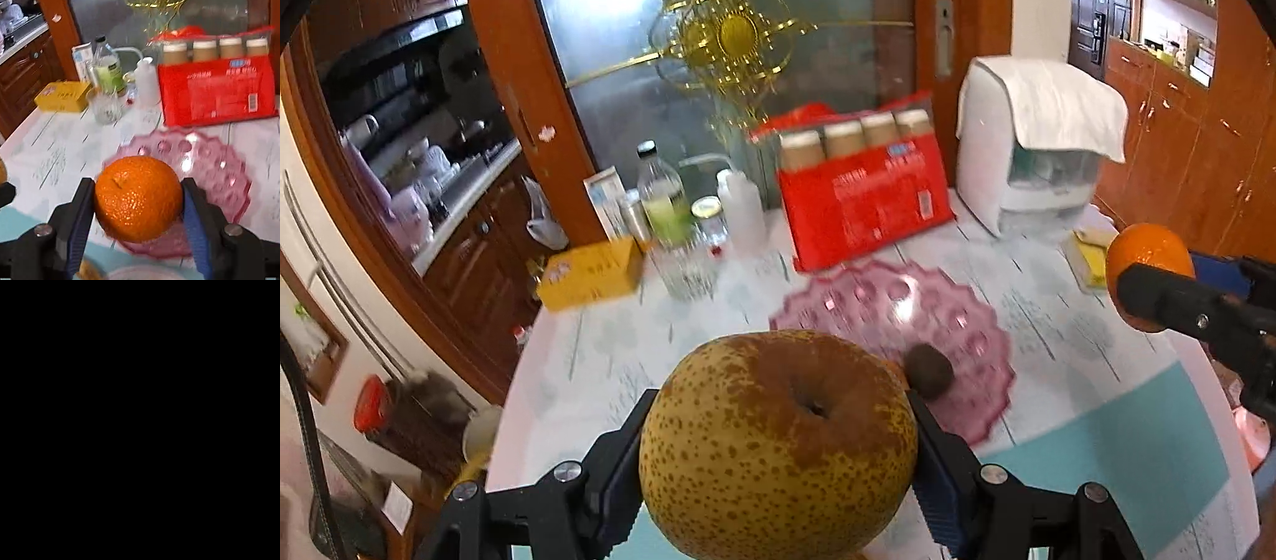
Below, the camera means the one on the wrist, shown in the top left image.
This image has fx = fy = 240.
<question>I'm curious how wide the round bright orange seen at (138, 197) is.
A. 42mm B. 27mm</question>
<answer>A.</answer>
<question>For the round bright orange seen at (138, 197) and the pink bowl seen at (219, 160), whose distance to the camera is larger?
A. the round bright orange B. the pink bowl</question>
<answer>B.</answer>
